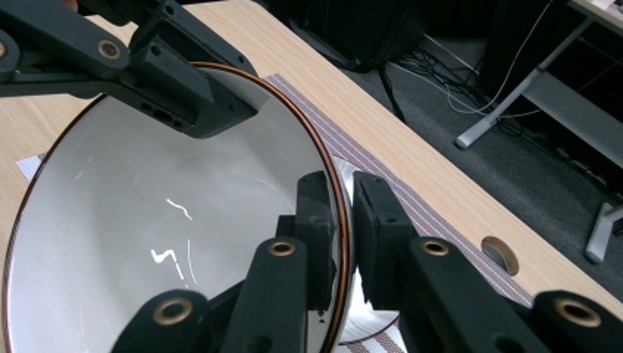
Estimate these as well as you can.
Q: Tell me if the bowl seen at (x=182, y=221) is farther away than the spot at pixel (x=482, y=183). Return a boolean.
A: False
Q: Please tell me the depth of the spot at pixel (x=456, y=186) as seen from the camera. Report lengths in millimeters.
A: 421 millimeters
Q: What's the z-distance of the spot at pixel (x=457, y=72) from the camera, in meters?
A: 2.085 meters
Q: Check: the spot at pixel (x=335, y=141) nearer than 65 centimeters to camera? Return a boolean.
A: True
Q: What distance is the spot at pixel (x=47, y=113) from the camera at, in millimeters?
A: 295 millimeters
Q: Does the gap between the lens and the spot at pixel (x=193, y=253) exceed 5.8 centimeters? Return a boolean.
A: True
